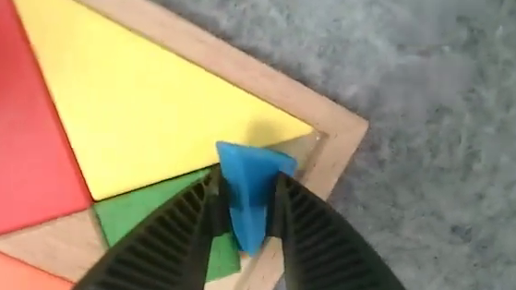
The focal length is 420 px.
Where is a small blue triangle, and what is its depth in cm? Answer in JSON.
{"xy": [250, 168], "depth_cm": 11.6}
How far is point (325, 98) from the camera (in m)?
0.125
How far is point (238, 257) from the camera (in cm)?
13.5
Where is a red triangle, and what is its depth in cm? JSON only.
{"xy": [27, 182], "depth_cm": 12.4}
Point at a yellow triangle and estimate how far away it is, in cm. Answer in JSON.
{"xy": [144, 114], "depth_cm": 12.2}
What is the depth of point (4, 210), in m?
0.124
